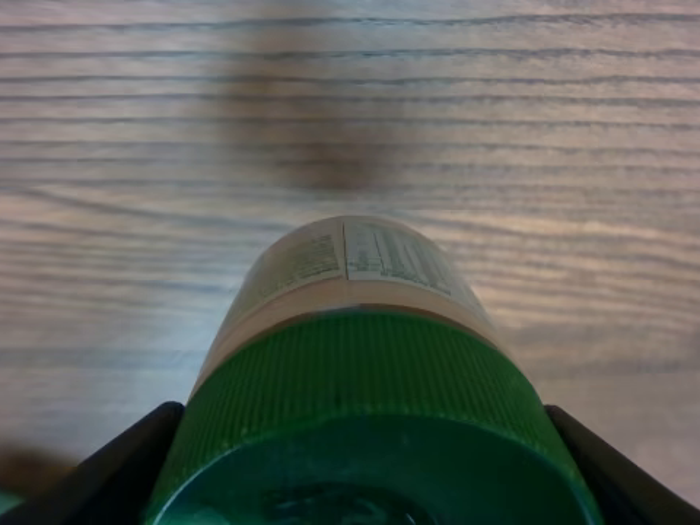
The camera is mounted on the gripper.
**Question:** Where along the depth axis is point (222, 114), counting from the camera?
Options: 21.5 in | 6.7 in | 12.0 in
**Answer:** 6.7 in

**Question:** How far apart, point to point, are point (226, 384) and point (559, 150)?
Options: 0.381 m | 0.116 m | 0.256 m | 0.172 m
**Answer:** 0.172 m

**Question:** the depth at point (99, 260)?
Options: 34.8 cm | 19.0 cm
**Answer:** 19.0 cm

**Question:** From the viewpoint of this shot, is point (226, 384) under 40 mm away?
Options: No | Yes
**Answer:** No

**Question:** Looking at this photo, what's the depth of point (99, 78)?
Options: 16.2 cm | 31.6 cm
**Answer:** 16.2 cm

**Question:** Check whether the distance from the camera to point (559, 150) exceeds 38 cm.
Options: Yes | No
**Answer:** No

